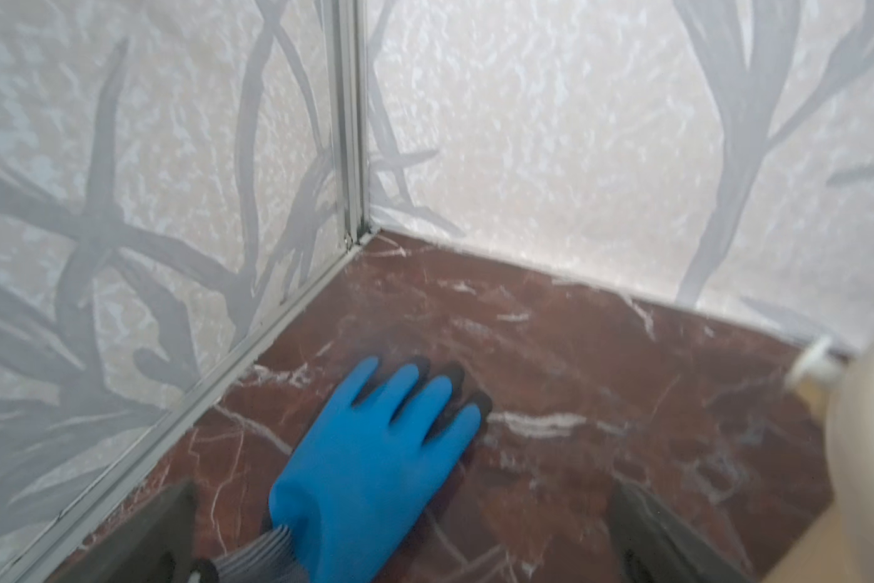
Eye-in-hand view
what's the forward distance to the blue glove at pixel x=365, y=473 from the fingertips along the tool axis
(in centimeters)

About 10.0 centimeters

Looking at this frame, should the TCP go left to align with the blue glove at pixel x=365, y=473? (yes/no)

Yes

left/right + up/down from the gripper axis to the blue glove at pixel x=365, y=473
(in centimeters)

Left by 1.8 centimeters / down by 11.7 centimeters

